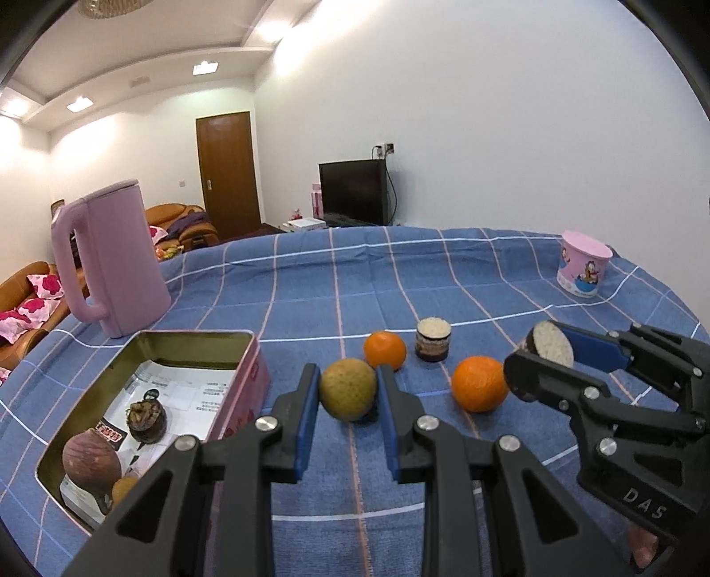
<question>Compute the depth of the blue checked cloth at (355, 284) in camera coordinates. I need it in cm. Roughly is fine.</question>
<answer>38</answer>
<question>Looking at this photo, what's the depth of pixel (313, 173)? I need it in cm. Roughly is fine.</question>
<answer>248</answer>
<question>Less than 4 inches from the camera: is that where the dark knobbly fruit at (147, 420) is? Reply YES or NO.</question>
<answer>NO</answer>
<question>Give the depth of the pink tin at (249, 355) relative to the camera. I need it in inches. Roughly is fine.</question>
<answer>8</answer>
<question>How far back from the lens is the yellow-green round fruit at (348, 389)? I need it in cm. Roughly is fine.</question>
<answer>11</answer>
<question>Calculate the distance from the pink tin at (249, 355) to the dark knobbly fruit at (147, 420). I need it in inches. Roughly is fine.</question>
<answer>4</answer>
